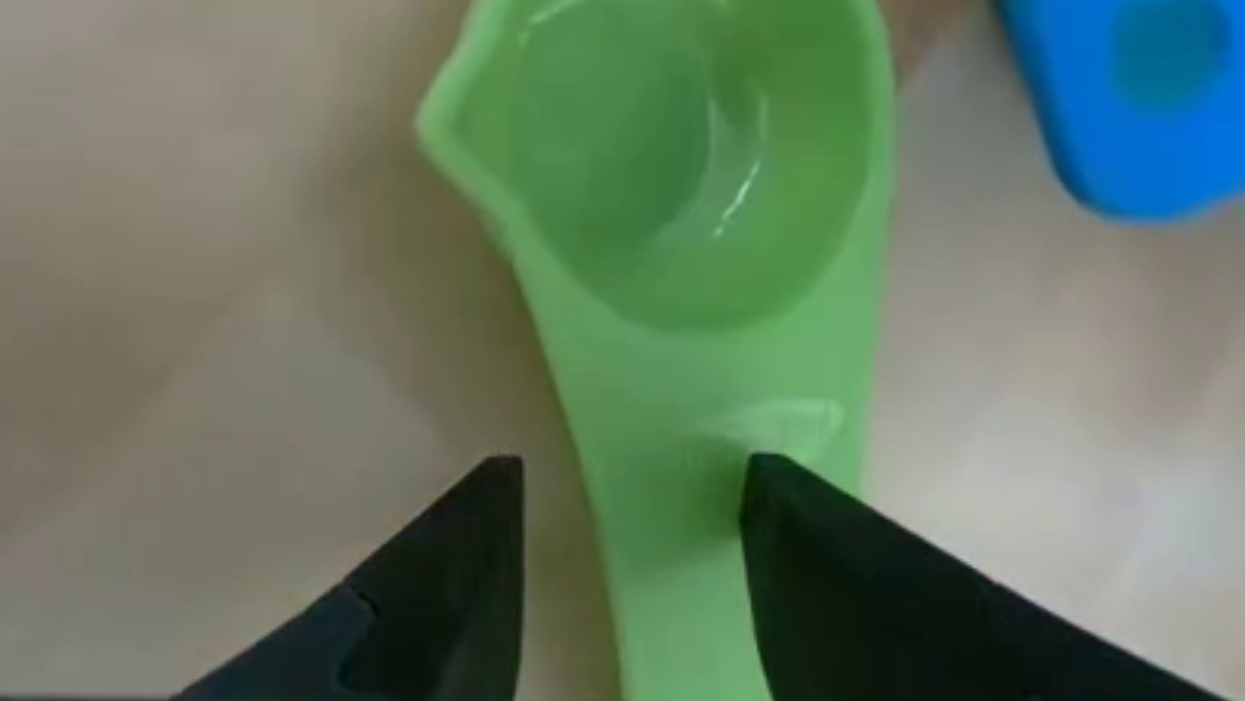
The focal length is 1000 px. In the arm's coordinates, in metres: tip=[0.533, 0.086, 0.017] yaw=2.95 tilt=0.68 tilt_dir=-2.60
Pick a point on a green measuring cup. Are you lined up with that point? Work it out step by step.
Green measuring cup: pixel (656, 118)
Spot straight below the gripper: (601, 491)
Error right in the picture ≈ 0.009 m
Error up in the picture ≈ 0.046 m
Picture right, in the arm's axes = (cos(yaw), sin(yaw)) = (cos(2.95), sin(2.95)) = (-0.982, 0.190)
Picture up, in the arm's axes = (-sin(yaw), cos(yaw)) = (-0.190, -0.982)
Move = error right · picture right + error up · picture up = 0.009 · (-0.982, 0.190) + 0.046 · (-0.190, -0.982) = (-0.018, -0.043) m
Target = tip + move = (0.533, 0.086) + (-0.018, -0.043) = (0.515, 0.043) m
Length of the move = √((-0.018)² + (-0.043)²) = 0.047 m
Lined up (within 0.02 m)? 0.047 ≥ 0.02, so no
